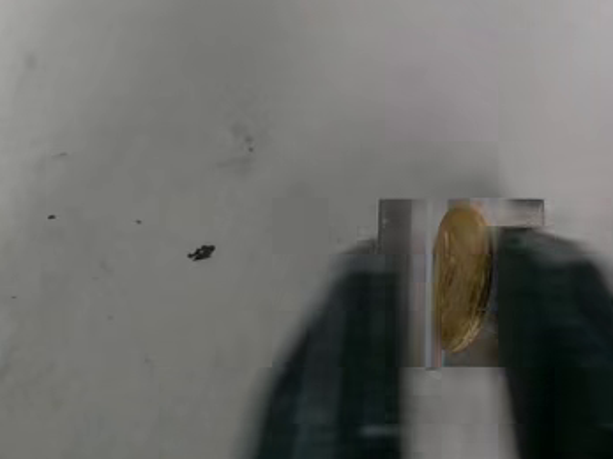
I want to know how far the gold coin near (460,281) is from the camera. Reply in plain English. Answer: The picture puts the gold coin near (460,281) at a depth of 3.9 inches.
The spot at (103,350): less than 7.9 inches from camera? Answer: Yes
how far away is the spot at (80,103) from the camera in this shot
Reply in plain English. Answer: The scene depth at the spot at (80,103) is 6.3 inches.
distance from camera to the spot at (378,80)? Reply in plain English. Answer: Along the camera's viewing axis, the spot at (378,80) is 5.9 inches out.
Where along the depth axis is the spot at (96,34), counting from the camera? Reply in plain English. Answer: Relative to the camera, the spot at (96,34) sits at a depth of 6.5 inches.
